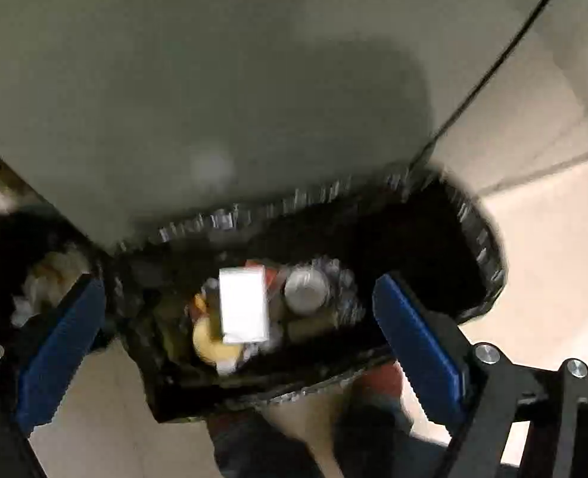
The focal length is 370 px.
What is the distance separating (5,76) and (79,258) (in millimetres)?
465

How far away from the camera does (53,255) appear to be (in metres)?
0.513

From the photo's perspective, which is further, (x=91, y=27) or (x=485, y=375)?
(x=91, y=27)

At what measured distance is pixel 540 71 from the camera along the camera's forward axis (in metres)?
0.275

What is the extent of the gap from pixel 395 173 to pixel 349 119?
0.591ft

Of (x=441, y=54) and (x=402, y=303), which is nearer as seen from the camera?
(x=402, y=303)

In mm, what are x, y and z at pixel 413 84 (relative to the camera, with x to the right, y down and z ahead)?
(92, -109, 244)

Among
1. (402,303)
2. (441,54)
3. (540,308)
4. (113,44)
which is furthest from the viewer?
(540,308)

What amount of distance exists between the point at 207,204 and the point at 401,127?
19.8cm

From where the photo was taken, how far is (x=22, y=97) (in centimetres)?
13.7

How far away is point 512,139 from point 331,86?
38.2 centimetres

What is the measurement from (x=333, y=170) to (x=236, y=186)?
100 millimetres

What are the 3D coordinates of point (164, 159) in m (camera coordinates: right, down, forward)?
(-0.093, -0.056, 0.246)

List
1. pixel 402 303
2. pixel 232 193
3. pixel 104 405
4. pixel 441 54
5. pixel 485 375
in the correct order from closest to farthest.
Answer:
pixel 485 375 → pixel 402 303 → pixel 441 54 → pixel 232 193 → pixel 104 405

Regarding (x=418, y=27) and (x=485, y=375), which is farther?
(x=418, y=27)

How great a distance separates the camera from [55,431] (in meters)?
0.588

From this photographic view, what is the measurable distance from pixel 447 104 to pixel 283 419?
0.587 meters

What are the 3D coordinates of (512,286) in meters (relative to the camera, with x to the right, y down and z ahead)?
(0.546, 0.137, 0.795)

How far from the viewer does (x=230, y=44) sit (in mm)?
157

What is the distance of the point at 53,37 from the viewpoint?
112mm

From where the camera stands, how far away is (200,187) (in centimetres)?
31.1

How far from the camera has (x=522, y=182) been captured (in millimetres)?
865

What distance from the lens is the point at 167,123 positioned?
204mm
